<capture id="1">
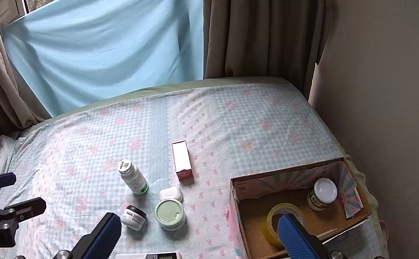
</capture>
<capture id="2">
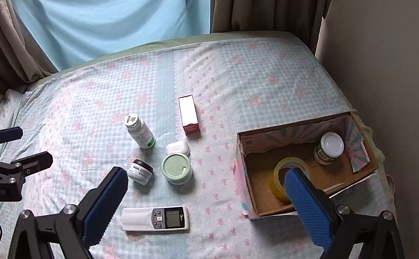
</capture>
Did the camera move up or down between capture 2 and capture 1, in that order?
up

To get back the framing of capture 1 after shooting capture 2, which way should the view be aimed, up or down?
up

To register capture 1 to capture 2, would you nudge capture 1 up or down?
up

